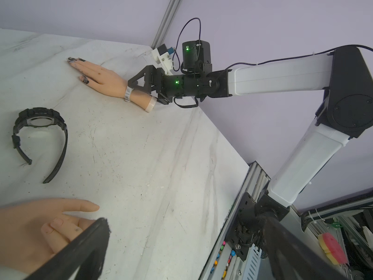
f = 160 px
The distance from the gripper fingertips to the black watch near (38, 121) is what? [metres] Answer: 0.381m
